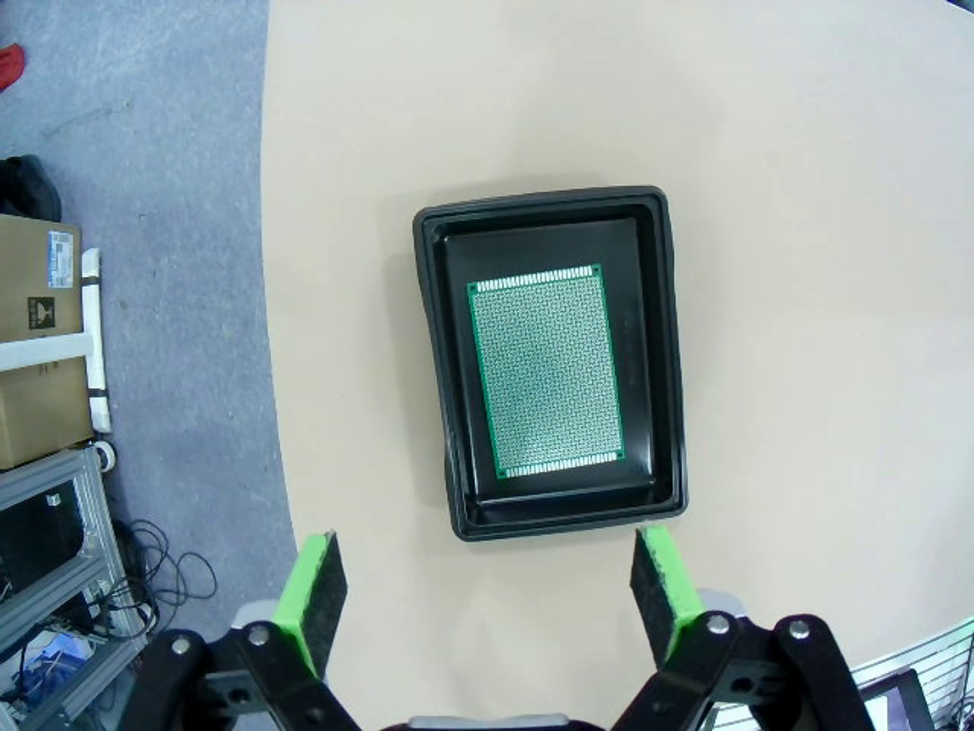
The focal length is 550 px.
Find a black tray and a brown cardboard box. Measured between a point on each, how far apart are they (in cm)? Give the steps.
Black tray: pixel (614, 227), depth ≈ 30.8 cm
Brown cardboard box: pixel (46, 418), depth ≈ 101.2 cm
Difference in the image plane ≈ 115.2 cm
Depth difference = 101.2 - 30.8 = 70.4 cm
Distance = √(difference in the image plane² + depth difference²) = √(115.2² + 70.4²) = 135.0 cm
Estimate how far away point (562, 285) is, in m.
0.315
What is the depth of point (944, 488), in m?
0.334
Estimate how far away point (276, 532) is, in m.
1.259
